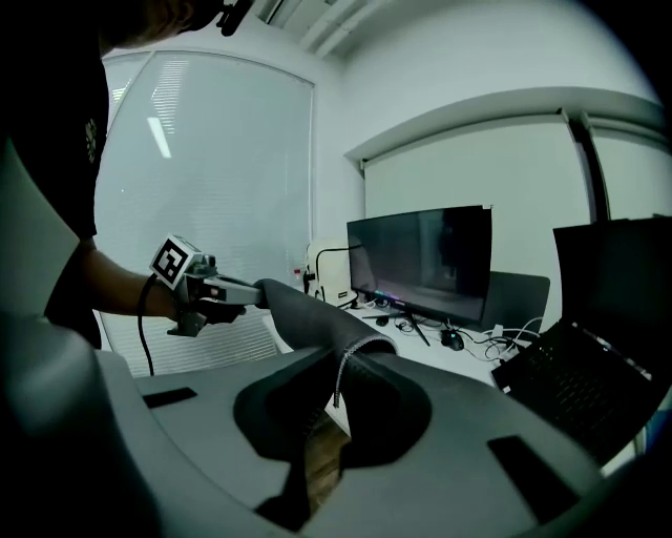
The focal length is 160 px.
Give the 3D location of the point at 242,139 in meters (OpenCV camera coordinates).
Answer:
(-0.507, -0.680, 0.630)

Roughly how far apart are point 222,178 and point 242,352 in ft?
2.973

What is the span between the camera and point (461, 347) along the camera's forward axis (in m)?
0.421

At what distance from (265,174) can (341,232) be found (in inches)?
23.83

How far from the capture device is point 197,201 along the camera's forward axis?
55.8cm

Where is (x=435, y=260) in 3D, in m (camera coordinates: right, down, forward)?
(0.337, -0.024, 0.494)

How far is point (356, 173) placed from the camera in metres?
1.135

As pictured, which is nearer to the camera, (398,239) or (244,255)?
(398,239)

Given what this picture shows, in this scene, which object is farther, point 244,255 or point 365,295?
point 365,295

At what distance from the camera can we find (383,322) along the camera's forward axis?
665mm

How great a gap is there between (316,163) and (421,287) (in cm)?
94.4

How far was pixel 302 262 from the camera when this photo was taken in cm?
95.0

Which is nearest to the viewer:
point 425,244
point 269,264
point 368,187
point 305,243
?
point 425,244

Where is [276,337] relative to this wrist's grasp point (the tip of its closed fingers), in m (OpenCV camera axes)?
(-0.237, 0.232, 0.477)

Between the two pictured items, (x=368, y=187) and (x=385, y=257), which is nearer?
(x=385, y=257)

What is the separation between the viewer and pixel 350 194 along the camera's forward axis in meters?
1.114

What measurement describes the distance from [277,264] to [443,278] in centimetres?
78.7

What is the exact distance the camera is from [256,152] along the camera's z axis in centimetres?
69.6

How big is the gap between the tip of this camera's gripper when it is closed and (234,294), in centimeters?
20.3

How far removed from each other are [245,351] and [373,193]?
1.291 m

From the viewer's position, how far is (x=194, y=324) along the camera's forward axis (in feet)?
0.701

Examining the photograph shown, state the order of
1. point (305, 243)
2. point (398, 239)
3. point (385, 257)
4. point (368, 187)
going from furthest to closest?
1. point (368, 187)
2. point (305, 243)
3. point (385, 257)
4. point (398, 239)

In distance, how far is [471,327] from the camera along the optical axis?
0.506m

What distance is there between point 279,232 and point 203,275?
0.661 metres

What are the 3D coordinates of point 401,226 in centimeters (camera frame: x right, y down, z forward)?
(24.7, -15.6, 57.3)

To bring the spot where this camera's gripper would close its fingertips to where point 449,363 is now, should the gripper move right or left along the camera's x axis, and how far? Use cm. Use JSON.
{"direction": "right", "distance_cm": 35.5}

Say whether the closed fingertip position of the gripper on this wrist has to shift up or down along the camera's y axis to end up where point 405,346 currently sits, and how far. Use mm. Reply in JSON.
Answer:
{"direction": "down", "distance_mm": 231}
